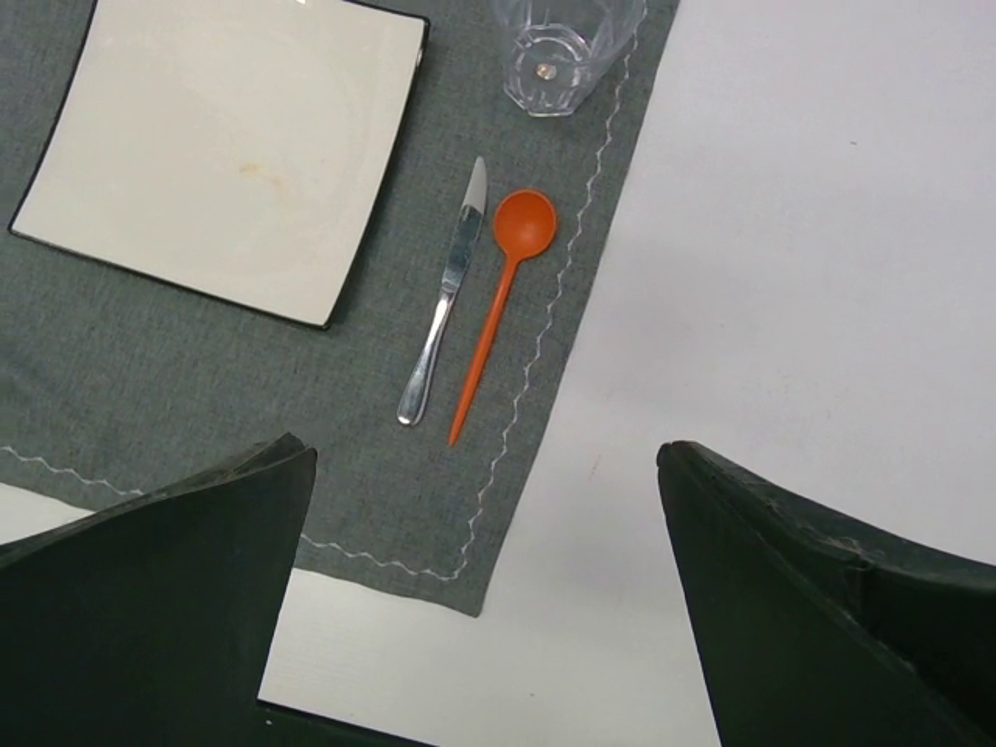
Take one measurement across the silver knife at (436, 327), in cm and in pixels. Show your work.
Real size ≈ 17.9 cm
Edge pixels: (406, 424), (485, 170)
Apparent size = √((485 - 406)² + (424 - 170)²) = 266 px
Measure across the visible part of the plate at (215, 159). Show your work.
Real size ≈ 20.9 cm
Edge pixels: (73, 80), (382, 177)
Apparent size = √((382 - 73)² + (177 - 80)²) = 324 px
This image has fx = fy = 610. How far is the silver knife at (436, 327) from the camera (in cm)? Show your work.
Distance from the camera = focal length · real size / apparent size = 610 · 17.9 / 266 = 41.0 cm
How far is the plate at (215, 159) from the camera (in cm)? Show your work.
Distance from the camera = focal length · real size / apparent size = 610 · 20.9 / 324 = 39.3 cm
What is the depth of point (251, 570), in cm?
11.2
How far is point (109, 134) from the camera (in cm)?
39.3
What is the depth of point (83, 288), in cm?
40.1
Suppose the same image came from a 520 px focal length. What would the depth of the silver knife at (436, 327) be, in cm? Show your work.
Distance from the camera = focal length · real size / apparent size = 520 · 17.9 / 266 = 35.0 cm
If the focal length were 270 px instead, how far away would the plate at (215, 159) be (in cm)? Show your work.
Distance from the camera = focal length · real size / apparent size = 270 · 20.9 / 324 = 17.4 cm
